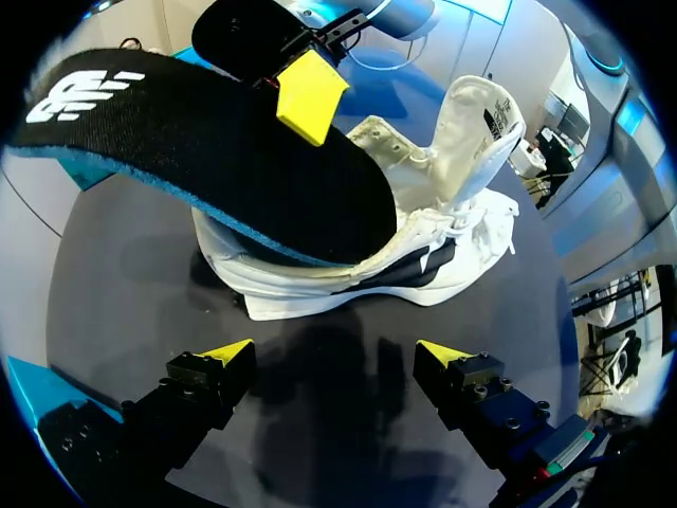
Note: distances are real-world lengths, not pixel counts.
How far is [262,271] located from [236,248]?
1.9 cm

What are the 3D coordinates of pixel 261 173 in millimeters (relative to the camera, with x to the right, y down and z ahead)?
(-22, -26, 61)

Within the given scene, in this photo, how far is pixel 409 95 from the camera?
37.5cm

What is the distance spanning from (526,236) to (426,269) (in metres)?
0.241

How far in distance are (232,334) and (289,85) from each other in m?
0.187

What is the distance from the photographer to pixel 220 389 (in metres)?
0.070

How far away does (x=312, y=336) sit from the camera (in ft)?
0.590

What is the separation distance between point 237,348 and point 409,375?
14.6 centimetres

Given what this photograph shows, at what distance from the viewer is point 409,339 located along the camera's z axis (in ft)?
0.600

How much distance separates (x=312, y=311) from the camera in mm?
177

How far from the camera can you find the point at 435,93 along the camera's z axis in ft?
1.321

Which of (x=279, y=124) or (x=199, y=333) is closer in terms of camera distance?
(x=279, y=124)

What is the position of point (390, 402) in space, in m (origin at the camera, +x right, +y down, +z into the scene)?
(0.046, 0.123, 0.159)

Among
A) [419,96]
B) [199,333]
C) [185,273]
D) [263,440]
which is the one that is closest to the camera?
[263,440]

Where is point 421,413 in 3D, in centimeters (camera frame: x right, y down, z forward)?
(7.6, 13.7, 15.5)

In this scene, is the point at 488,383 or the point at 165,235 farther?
the point at 165,235

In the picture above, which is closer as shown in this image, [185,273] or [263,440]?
[263,440]

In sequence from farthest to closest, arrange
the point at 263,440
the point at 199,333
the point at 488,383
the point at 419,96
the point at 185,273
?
the point at 419,96, the point at 185,273, the point at 199,333, the point at 263,440, the point at 488,383

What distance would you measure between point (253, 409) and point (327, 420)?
6.3 centimetres

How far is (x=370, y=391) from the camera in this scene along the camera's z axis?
0.163 metres

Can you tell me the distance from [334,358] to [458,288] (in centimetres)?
12.4

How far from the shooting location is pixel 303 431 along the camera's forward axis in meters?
0.145

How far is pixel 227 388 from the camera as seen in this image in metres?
0.076
